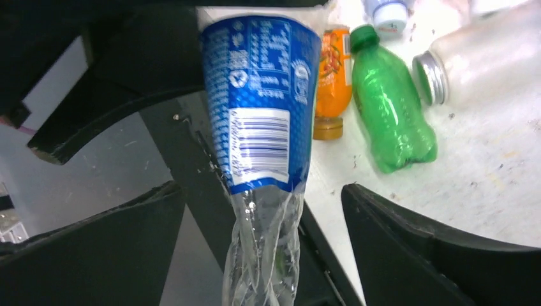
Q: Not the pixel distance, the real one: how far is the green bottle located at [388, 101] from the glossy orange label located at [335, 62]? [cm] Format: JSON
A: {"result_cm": 6.6}
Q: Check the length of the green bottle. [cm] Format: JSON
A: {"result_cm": 15.5}
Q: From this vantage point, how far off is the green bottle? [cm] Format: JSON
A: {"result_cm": 27.3}
